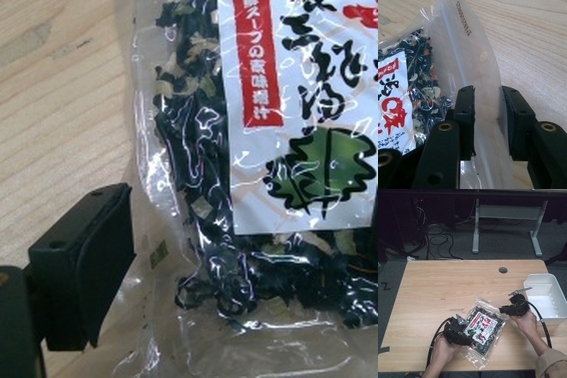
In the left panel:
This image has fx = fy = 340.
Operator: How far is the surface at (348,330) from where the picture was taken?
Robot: 10.0 cm
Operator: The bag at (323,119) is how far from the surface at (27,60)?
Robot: 11.7 cm
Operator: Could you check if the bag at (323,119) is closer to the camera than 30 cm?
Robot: yes
